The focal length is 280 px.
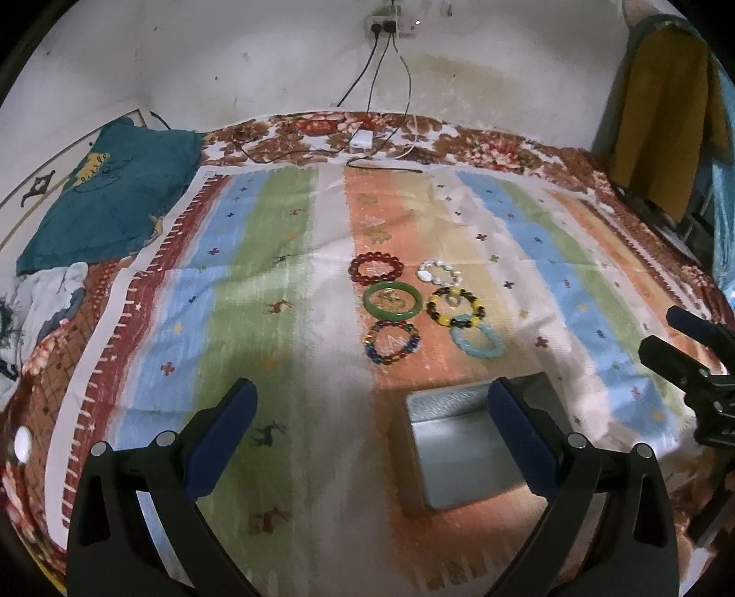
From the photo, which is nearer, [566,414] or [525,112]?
[566,414]

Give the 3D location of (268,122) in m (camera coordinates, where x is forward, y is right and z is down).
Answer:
(0.803, -0.368, -0.641)

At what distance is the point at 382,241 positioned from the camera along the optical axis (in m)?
0.441

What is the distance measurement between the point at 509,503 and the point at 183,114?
1.362 m

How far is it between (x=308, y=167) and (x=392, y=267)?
42.1 cm

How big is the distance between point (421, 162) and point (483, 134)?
0.411m

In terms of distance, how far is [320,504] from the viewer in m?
0.187

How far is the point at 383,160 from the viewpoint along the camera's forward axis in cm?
70.9

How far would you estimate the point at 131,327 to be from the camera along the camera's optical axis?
0.284m

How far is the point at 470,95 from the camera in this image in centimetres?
83.2

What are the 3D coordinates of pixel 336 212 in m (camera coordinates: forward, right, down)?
(0.499, -0.067, -0.167)

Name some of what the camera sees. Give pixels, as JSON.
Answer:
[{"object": "green bangle", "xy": [392, 301]}, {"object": "yellow garment", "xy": [666, 104]}, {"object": "teal cushion", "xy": [110, 192]}]

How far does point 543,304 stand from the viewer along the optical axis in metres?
0.376

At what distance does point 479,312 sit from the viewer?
35.9cm

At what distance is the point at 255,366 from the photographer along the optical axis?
0.275m

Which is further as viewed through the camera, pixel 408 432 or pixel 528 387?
pixel 528 387

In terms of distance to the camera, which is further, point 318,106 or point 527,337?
point 318,106

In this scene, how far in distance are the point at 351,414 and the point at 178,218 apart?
0.528 metres
